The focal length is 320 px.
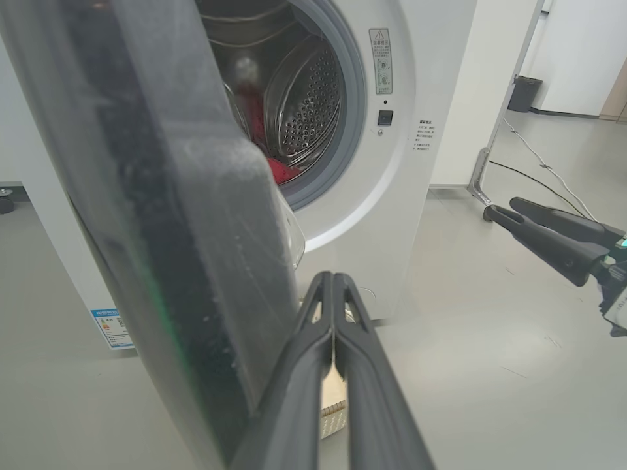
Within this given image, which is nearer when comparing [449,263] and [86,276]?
[86,276]

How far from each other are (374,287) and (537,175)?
1376mm

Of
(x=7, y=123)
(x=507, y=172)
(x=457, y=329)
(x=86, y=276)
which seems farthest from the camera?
(x=507, y=172)

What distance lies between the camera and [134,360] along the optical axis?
0.590 meters

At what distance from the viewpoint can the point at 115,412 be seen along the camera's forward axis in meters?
0.514

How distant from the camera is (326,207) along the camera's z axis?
49.7cm

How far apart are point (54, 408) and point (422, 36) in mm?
751

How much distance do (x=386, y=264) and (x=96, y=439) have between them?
0.519m

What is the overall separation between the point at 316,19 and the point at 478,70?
0.800 metres

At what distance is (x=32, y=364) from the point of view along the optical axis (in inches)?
22.57

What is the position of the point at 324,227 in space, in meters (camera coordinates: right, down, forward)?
(0.019, -0.011, 0.515)

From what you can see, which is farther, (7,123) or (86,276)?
(86,276)

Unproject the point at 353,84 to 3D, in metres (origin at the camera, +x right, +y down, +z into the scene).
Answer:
(0.049, -0.188, 0.394)

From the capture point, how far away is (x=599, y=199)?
4.339 feet

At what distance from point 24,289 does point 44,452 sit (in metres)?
0.395

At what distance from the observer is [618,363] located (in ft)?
2.027

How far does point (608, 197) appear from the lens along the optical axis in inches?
52.78

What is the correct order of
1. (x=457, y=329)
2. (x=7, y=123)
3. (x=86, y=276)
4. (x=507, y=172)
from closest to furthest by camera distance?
(x=7, y=123) < (x=86, y=276) < (x=457, y=329) < (x=507, y=172)

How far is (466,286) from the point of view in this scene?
79.6cm

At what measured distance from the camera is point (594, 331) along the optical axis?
0.687m

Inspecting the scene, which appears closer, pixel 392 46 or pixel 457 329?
pixel 392 46

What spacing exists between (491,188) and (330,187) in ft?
3.703

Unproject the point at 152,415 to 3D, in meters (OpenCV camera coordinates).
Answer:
(-0.250, 0.282, 0.512)
